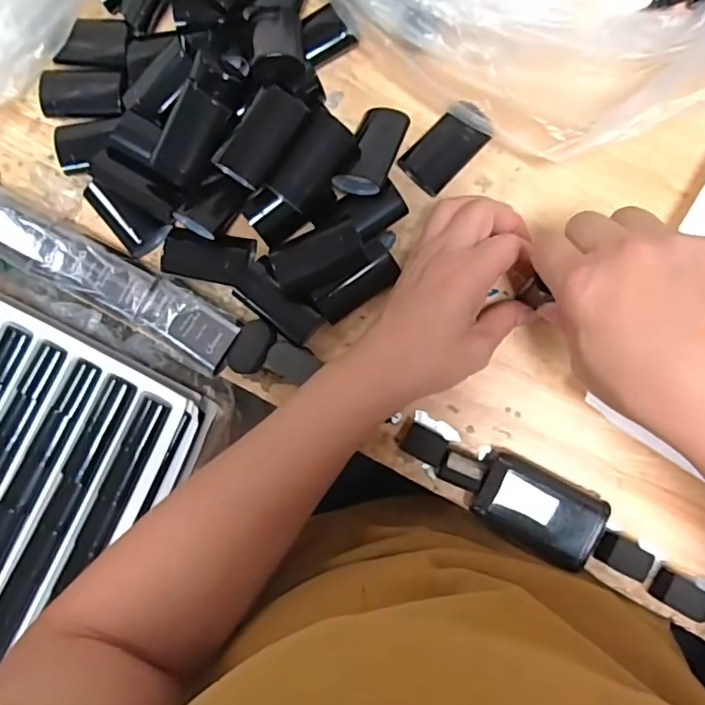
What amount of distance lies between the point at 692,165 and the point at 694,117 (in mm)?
32

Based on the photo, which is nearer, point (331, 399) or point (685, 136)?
point (331, 399)

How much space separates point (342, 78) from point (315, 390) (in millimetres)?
222

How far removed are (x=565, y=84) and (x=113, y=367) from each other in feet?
1.69

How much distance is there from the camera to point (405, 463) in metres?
0.36

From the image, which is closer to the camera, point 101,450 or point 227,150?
point 227,150

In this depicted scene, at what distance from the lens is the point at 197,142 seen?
1.124ft

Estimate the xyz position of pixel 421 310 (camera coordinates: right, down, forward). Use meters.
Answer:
(0.038, -0.023, 0.304)

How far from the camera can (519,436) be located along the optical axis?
0.36 meters

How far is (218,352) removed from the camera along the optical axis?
1.168 ft

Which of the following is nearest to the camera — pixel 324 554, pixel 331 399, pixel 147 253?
pixel 331 399

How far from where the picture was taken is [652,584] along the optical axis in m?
0.34

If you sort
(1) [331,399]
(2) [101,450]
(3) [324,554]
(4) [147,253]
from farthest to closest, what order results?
(2) [101,450] > (4) [147,253] > (3) [324,554] > (1) [331,399]

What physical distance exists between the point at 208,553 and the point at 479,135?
30.6 centimetres

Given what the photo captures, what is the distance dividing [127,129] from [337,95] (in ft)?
0.46

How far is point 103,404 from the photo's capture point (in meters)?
0.61

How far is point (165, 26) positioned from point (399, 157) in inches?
7.82

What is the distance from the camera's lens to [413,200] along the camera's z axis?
0.37 m

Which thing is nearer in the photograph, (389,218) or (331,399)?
(331,399)

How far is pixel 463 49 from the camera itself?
339 millimetres

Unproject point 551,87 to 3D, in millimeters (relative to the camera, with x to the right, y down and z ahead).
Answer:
(130, -173, 360)

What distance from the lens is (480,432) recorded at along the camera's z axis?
1.184 ft

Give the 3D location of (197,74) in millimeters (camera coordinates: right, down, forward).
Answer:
(-95, -170, 337)
